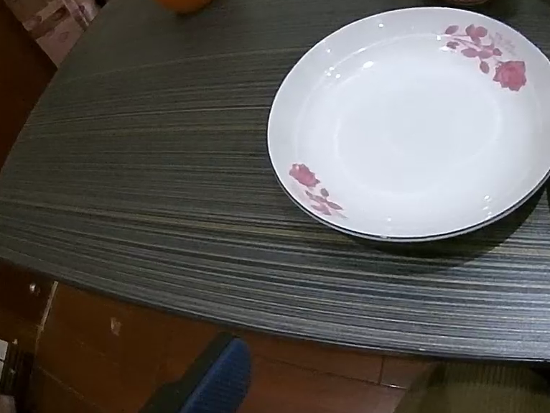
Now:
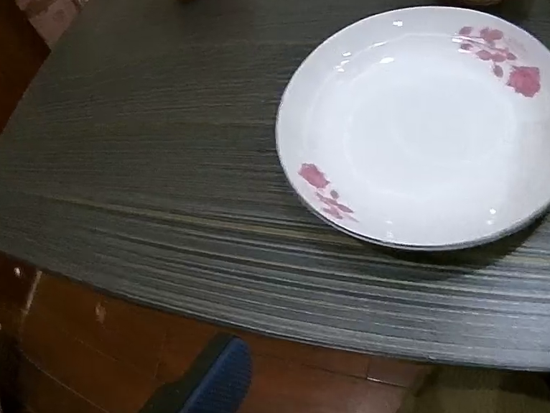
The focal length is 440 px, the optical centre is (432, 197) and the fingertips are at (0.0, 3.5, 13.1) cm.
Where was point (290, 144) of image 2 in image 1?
[281, 146]
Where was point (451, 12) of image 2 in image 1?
[438, 12]
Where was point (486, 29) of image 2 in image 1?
[471, 27]
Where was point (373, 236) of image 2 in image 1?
[362, 231]
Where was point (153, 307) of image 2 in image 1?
[156, 308]
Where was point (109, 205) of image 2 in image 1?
[112, 212]
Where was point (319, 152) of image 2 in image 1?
[309, 153]
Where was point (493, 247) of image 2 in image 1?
[479, 238]
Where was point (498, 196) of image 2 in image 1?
[486, 189]
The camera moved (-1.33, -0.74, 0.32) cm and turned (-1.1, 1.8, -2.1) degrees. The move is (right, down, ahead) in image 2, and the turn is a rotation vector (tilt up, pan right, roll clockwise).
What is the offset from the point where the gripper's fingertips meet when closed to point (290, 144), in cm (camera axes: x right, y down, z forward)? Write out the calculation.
Same point in image 1: (281, 146)
Lens distortion: small
Corrected for the turn = (281, 146) rotated by (1.1, -1.8, 2.1) degrees = (267, 131)
Shift in x = 267 - 290 = -23 px
Pixels from centre = 267 - 432 = -165 px
Depth = (focal length · move right - pixels from centre · move ahead) / shift = (440 · (-1.33) - (-165) · 0.32) / (-23) = (-585.2 - (-52.8)) / (-23) = -532.4 / (-23) = 23.1 cm
Right of the camera ≈ -7.7 cm
Down from the camera ≈ -2.9 cm
From the fingertips = (right, down, depth) - fingertips = (-7.7, -2.9, 23.1) - (0.0, 3.5, 13.1) = (-7.7, -6.4, 10.0) cm
Between the fingers? no
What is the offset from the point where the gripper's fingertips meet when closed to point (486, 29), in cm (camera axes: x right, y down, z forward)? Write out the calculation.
Same point in image 1: (471, 27)
Lens distortion: small
Corrected for the turn = (471, 27) rotated by (1.1, -1.8, 2.1) degrees = (464, 19)
Shift in x = 464 - 486 = -22 px
Pixels from centre = 464 - 432 = 32 px
Depth = (focal length · move right - pixels from centre · move ahead) / shift = (440 · (-1.33) - 32 · 0.32) / (-22) = (-585.2 - 10.24) / (-22) = -595.44 / (-22) = 27.1 cm
Right of the camera ≈ 3.5 cm
Down from the camera ≈ -10.9 cm
From the fingertips = (right, down, depth) - fingertips = (3.5, -10.9, 27.1) - (0.0, 3.5, 13.1) = (3.5, -14.4, 14.0) cm
Between the fingers? no
